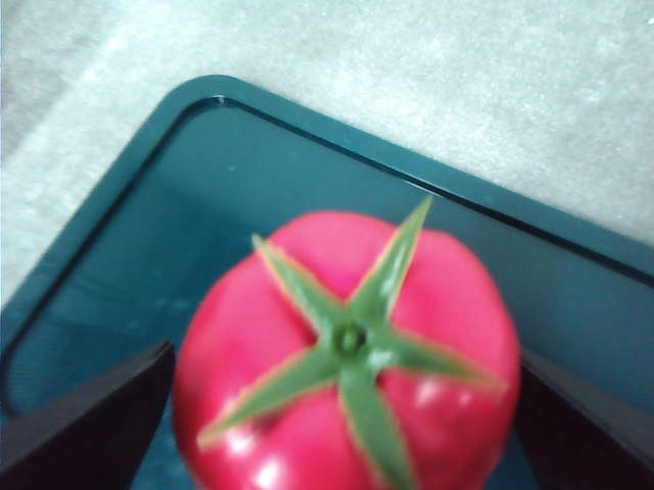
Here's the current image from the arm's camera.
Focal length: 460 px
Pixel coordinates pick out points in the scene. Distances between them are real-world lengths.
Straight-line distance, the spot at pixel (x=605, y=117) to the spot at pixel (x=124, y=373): 17.9 cm.
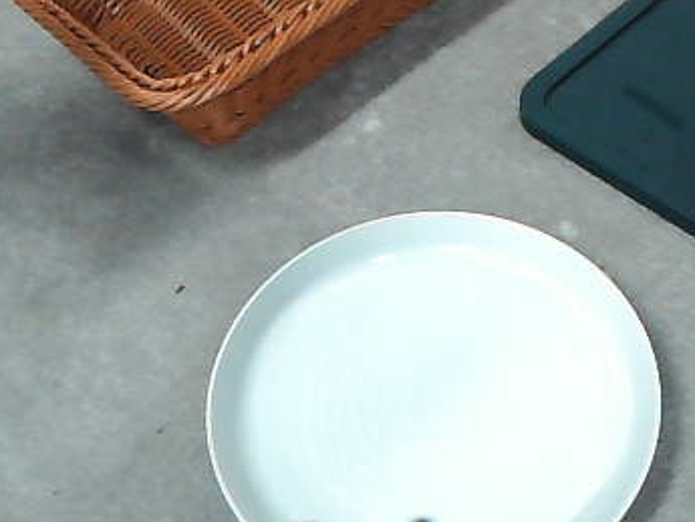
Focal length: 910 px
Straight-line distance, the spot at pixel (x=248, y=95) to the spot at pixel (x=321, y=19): 5.5 cm.
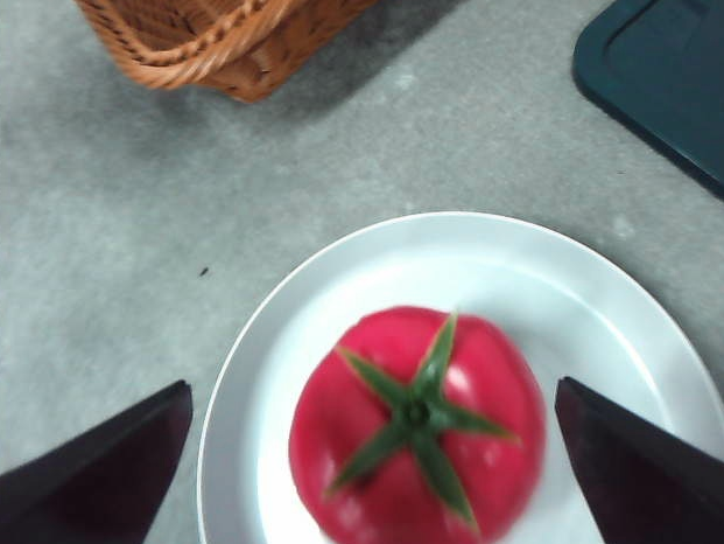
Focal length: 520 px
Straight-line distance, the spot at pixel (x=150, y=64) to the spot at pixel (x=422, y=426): 18.5 cm.
